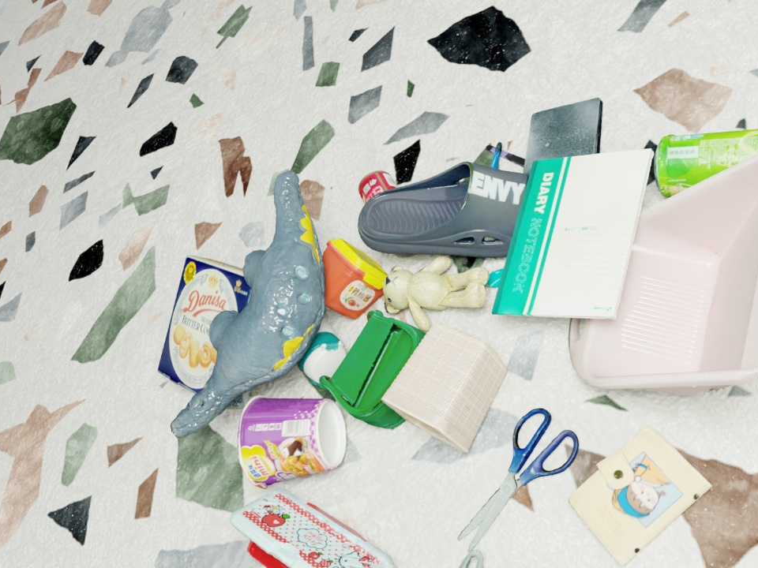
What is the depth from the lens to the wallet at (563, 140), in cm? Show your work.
Opposite edges: (524, 171), (601, 100)
Physical size across the line of sight ~ 13.6 cm
Size in the image = sqrt((601 - 524)**2 + (171 - 100)**2) = 105 px
Focal length ~ 720 px
Depth = focal length * physical size / size in the image = 720 * 13.6 / 105 = 93.3 cm
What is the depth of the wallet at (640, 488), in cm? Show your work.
Opposite edges: (592, 533), (680, 453)
Physical size across the line of sight ~ 11.6 cm
Size in the image = sqrt((680 - 592)**2 + (533 - 453)**2) = 119 px
Depth = focal length * physical size / size in the image = 720 * 11.6 / 119 = 70.2 cm
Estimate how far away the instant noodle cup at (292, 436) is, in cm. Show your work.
Opposite edges: (238, 443), (347, 443)
Physical size across the line of sight ~ 13.1 cm
Size in the image = 347 - 238 = 109 px
Depth = focal length * physical size / size in the image = 720 * 13.1 / 109 = 86.5 cm
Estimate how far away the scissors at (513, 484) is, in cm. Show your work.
Opposite edges: (458, 538), (576, 434)
Physical size across the line of sight ~ 16.9 cm
Size in the image = sqrt((576 - 458)**2 + (538 - 434)**2) = 157 px
Depth = focal length * physical size / size in the image = 720 * 16.9 / 157 = 77.5 cm
